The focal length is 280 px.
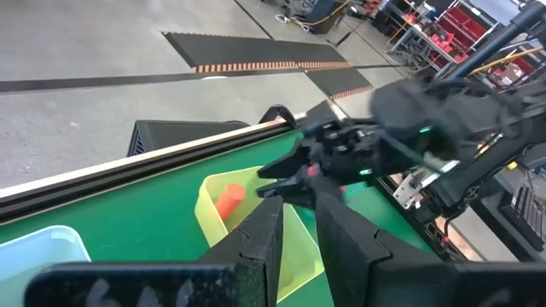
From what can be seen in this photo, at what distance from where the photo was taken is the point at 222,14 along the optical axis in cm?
309.4

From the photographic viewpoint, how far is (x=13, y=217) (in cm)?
30.1

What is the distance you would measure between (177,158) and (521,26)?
1.100 meters

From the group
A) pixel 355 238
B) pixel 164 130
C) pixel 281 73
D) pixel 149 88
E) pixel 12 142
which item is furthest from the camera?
pixel 281 73

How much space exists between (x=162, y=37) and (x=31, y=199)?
2.272 meters

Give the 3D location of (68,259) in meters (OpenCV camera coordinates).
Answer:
(-0.218, 0.110, 0.288)

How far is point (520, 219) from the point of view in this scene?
86.9cm

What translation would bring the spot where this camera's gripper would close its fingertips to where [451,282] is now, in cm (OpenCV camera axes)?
(1.3, -0.3, -7.4)

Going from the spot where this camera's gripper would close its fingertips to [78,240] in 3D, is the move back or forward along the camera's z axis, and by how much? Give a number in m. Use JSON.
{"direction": "forward", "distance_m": 0.151}

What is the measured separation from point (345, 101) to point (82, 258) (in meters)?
3.154

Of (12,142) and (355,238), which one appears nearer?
(355,238)

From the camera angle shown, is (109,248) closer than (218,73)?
Yes

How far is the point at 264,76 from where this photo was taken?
2639 millimetres

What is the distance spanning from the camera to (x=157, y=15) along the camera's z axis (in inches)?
95.05

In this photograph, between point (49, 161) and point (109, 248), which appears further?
point (49, 161)

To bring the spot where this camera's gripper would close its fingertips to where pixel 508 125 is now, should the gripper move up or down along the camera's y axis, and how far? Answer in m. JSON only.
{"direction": "up", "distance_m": 0.056}

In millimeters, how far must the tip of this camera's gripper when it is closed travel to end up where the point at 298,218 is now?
324

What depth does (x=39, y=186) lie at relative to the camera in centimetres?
32.2

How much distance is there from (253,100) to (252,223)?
227.6 centimetres

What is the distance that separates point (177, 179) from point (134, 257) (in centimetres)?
13.5

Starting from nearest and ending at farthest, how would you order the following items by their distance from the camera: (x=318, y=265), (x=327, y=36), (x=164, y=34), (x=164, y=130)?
(x=318, y=265), (x=164, y=130), (x=164, y=34), (x=327, y=36)

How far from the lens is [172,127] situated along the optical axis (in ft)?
3.293

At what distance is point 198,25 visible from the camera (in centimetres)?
266.2

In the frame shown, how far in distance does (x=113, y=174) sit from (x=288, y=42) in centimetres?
349.9

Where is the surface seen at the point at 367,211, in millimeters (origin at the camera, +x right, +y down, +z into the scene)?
(212, 129, 636)

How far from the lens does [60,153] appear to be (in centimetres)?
124.9

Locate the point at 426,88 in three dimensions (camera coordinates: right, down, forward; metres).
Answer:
(0.160, -0.071, 0.289)
